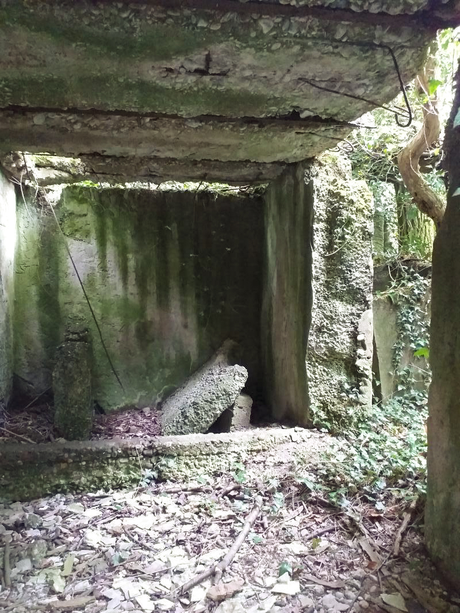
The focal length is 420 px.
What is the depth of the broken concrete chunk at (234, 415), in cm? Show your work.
Opposite edges: (250, 397), (219, 432)
Actual size: about 36.7 cm
Apparent size = sqrt((250 - 219)^2 + (432 - 397)^2) = 47 px
Distance = focal length * actual size / apparent size = 420 * 36.7 / 47 = 328.0 cm
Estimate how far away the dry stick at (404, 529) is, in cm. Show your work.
Opposite edges: (416, 496), (393, 555)
Actual size: about 30.2 cm
Apparent size = sqrt((416 - 393)^2 + (555 - 496)^2) = 63 px
Distance = focal length * actual size / apparent size = 420 * 30.2 / 63 = 201.3 cm
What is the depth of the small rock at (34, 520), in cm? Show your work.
Opposite edges: (23, 520), (42, 520)
Actual size: about 10.1 cm
Apparent size = 42 - 23 = 19 px
Distance = focal length * actual size / apparent size = 420 * 10.1 / 19 = 223.3 cm
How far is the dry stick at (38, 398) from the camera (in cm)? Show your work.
Opposite edges: (23, 410), (50, 390)
Actual size: about 29.0 cm
Apparent size = sqrt((50 - 23)^2 + (410 - 390)^2) = 34 px
Distance = focal length * actual size / apparent size = 420 * 29.0 / 34 = 358.2 cm
